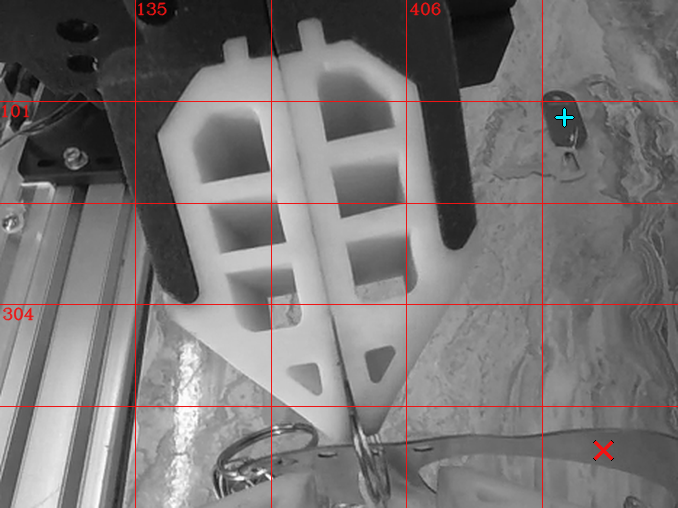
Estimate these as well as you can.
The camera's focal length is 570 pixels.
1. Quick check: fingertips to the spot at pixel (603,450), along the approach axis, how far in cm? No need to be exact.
It's 13 cm.
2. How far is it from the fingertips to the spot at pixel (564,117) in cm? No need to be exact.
Something like 32 cm.
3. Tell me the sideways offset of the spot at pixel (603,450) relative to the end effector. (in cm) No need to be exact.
Probably 10 cm right.
